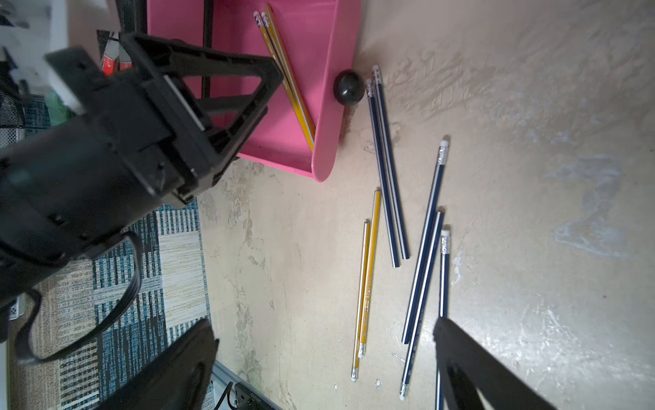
the thin yellow wooden pencil located at (367, 224) or the pink plastic drawer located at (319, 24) closer to end-of-arm tool = The thin yellow wooden pencil
move to the black knob in tool frame = Right by 2.2 cm, then up by 7.9 cm, then forward by 17.5 cm
